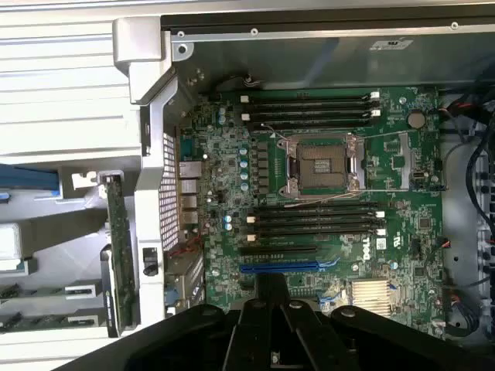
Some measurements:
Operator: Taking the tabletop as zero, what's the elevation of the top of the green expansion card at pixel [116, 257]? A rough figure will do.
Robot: 7cm
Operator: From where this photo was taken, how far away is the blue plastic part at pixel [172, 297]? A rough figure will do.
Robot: 24cm
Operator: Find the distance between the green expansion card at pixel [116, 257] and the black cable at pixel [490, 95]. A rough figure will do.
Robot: 44cm
